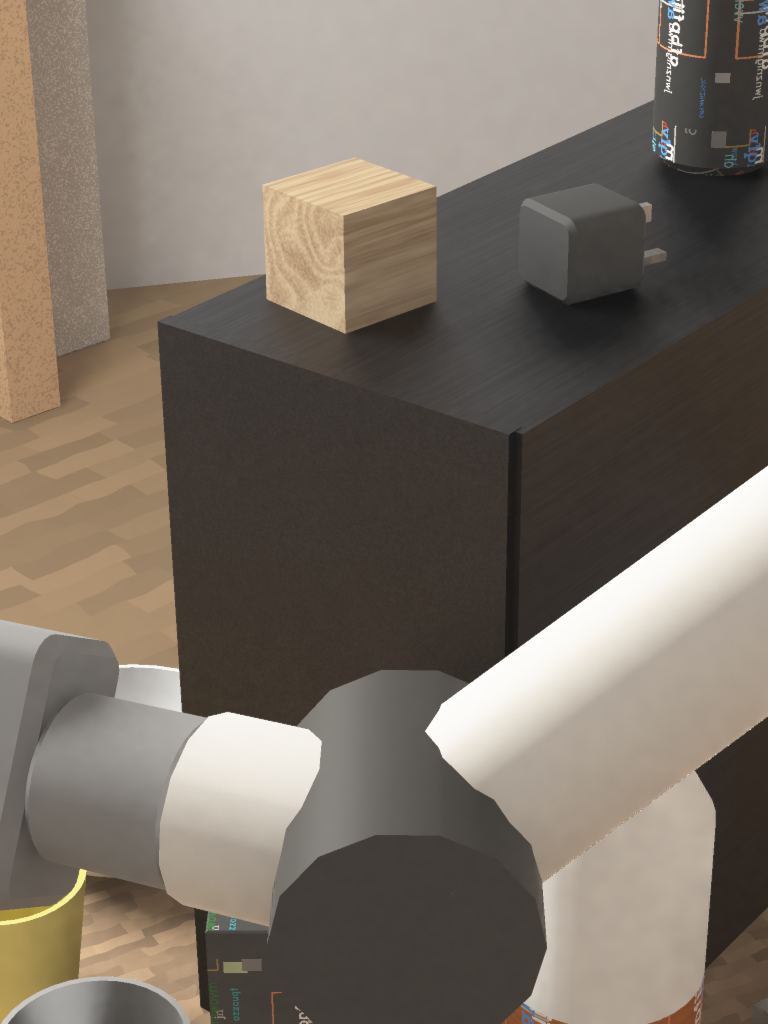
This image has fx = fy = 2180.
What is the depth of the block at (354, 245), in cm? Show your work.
Real span ≈ 7.5 cm
Opposite edges: (265, 249), (435, 242)
Span in the image = √((435 - 265)² + (249 - 242)²) = 170 px
Depth = focal length · real span / span in the image = 2180 · 7.5 / 170 = 96.2 cm
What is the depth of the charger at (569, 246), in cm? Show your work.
Real span ≈ 5.8 cm
Opposite edges: (519, 258), (645, 229)
Span in the image = √((645 - 519)² + (258 - 229)²) = 129 px
Depth = focal length · real span / span in the image = 2180 · 5.8 / 129 = 98.0 cm
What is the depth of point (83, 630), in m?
2.685
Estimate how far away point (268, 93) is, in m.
3.588
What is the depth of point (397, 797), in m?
0.629
